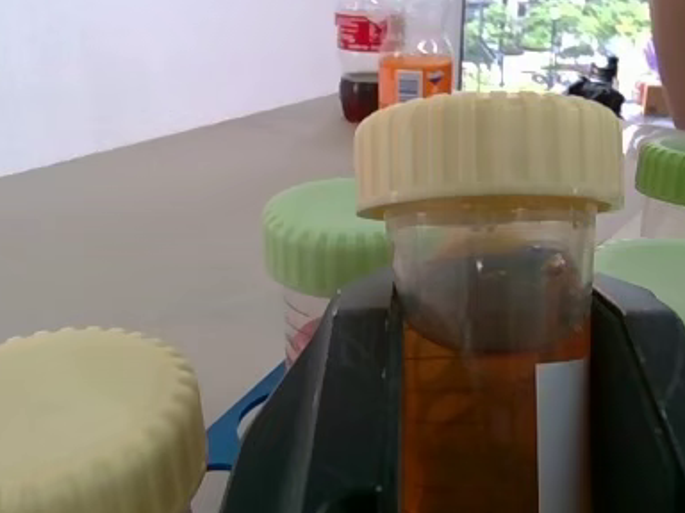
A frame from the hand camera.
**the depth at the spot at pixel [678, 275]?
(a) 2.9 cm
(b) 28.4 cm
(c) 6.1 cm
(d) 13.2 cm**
(d) 13.2 cm

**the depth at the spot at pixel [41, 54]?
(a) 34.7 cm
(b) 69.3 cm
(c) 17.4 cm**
(b) 69.3 cm

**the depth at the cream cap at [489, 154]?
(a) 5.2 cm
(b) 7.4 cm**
(b) 7.4 cm

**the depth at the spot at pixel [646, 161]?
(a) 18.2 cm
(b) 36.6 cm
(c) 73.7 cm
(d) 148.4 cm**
(a) 18.2 cm

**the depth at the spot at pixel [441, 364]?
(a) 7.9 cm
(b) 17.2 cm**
(a) 7.9 cm

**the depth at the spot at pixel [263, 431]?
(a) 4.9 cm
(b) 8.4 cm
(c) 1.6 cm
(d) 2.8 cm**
(b) 8.4 cm

